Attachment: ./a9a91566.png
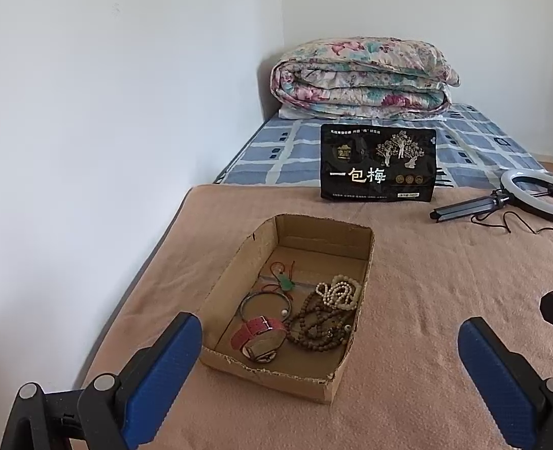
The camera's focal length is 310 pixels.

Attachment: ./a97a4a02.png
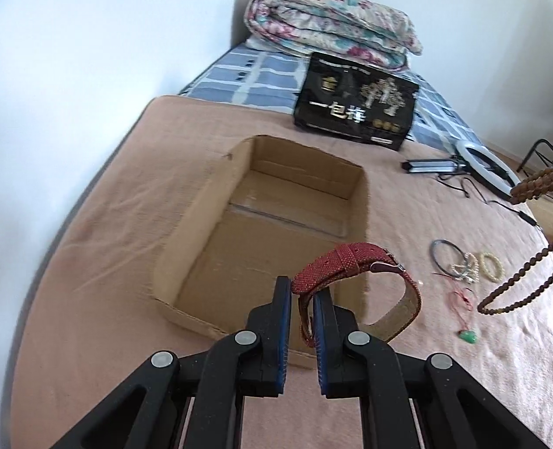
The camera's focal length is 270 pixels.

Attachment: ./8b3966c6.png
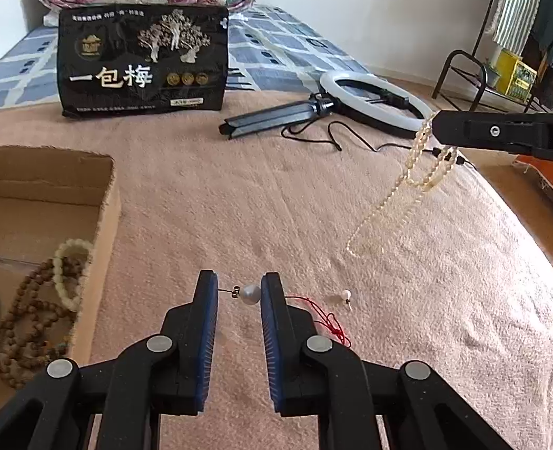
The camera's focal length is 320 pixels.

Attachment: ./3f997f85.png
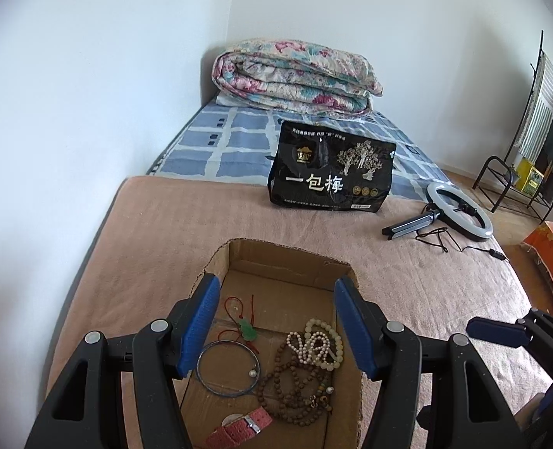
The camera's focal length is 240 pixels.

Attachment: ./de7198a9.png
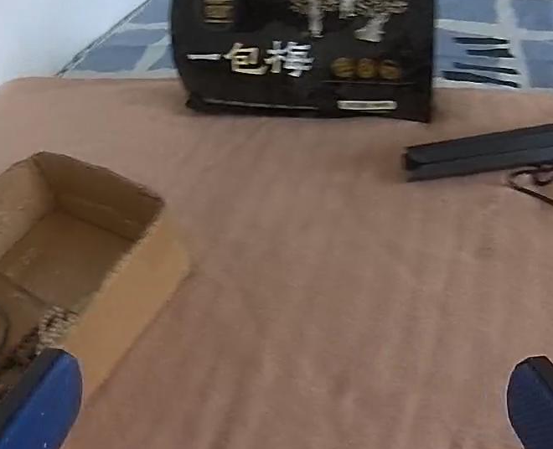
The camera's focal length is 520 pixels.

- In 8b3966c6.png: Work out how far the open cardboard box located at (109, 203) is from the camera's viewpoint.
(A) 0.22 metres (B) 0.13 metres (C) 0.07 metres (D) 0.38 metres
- A
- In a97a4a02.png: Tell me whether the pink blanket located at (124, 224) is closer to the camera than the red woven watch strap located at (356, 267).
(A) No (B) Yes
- A
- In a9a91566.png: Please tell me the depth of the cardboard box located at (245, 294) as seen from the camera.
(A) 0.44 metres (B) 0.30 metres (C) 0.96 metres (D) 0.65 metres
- A
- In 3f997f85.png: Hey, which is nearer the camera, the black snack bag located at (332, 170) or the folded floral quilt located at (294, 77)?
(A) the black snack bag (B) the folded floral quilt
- A
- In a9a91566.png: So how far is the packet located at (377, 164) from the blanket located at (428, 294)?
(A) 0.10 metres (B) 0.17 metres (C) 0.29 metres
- C
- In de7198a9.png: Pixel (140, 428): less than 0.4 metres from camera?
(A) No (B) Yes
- B
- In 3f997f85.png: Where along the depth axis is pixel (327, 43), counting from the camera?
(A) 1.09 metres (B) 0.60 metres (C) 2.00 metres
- A
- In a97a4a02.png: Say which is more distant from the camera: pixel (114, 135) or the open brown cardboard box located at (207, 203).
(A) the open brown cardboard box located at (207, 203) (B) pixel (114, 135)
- B
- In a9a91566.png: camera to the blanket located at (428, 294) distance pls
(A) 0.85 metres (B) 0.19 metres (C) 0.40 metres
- C
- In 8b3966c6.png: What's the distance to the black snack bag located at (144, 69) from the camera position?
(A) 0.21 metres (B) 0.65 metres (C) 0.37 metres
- C
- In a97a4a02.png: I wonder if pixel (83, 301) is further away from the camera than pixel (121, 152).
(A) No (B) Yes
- A
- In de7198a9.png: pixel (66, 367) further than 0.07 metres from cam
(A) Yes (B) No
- A
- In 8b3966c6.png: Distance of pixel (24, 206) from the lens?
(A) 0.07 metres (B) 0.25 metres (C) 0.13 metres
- B
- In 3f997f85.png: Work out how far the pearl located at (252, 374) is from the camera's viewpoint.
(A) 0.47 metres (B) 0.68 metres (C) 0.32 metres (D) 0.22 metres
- D
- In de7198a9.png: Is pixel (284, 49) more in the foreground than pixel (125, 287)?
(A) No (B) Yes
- A
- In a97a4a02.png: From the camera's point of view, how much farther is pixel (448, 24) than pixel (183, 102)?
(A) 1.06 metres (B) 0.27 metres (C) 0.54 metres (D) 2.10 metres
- C
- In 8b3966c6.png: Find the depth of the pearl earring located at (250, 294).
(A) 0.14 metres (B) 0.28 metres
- A
